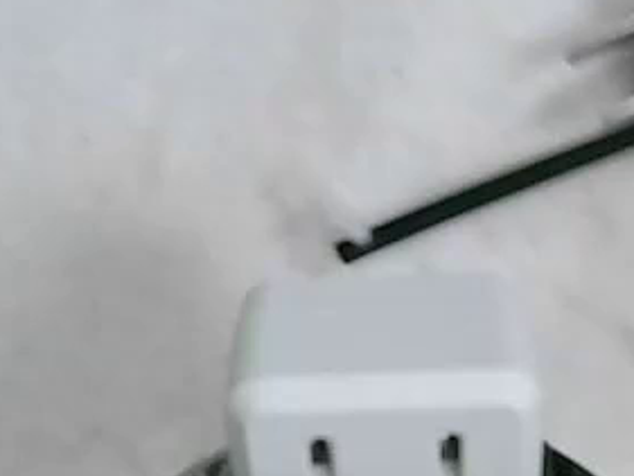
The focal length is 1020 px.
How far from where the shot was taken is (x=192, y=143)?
183 mm

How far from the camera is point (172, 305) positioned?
0.617 ft

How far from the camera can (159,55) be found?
183mm

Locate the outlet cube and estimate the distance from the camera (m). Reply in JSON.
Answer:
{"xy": [384, 434], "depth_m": 0.099}

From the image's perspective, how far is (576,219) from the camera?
17.2cm

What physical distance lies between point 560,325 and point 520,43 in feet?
0.158

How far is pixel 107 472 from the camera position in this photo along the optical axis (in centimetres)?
19.5

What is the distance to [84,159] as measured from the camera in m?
0.188

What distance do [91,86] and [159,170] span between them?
0.75 inches

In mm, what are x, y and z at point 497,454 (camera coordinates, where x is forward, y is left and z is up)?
(99, -18, -21)

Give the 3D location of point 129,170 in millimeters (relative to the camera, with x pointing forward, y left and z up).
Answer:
(186, 34, 12)

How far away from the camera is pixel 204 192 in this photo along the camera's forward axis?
0.604 ft

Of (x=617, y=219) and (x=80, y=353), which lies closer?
(x=617, y=219)

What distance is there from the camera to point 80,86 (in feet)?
0.611

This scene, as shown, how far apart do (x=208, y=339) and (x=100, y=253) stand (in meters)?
0.025
